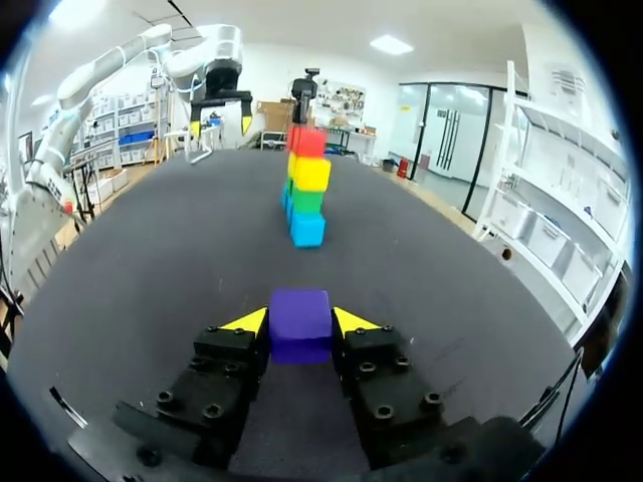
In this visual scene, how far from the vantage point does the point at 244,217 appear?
0.904 feet

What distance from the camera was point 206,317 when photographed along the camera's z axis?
0.448ft

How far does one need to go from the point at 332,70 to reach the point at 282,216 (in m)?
4.904

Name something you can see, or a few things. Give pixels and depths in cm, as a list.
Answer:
- purple cube (299,319): 9.9 cm

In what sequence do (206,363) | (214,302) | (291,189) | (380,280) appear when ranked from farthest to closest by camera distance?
(291,189)
(380,280)
(214,302)
(206,363)

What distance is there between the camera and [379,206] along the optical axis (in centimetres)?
37.4

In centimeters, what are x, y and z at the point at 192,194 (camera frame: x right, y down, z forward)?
(-19.7, -6.7, 32.3)

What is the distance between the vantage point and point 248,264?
0.646ft

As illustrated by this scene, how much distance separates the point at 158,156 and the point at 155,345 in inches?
178.95

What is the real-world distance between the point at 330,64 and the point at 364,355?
5119 millimetres

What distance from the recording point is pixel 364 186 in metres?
0.470

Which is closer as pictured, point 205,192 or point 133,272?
point 133,272

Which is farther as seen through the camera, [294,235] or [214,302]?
[294,235]

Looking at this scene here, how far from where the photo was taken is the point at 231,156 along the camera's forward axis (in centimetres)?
60.1

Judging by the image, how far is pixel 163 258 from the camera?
181mm

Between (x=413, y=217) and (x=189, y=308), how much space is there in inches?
14.52

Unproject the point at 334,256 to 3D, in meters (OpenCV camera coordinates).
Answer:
(0.029, 0.025, 0.226)

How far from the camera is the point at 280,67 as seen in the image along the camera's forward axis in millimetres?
3414
